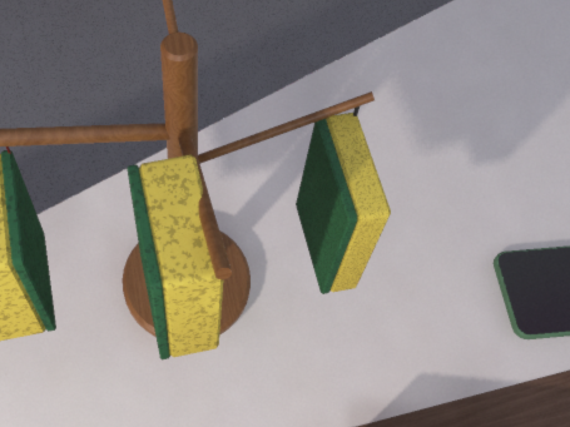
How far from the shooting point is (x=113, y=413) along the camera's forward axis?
58.8 centimetres

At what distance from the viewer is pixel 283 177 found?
2.300 feet

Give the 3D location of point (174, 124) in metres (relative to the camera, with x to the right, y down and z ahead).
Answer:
(-0.060, -0.049, 0.422)

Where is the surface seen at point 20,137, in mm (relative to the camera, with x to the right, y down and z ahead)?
(-141, -41, 404)

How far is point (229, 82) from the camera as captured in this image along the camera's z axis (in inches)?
60.36

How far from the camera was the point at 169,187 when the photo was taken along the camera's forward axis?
39.0 centimetres

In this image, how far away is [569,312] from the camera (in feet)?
2.16

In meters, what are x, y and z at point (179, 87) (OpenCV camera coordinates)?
(-0.053, -0.064, 0.391)

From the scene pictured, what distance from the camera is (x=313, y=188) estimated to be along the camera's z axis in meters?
0.51

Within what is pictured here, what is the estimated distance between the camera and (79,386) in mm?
595

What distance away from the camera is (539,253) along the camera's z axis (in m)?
0.68

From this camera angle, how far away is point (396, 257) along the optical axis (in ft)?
2.21
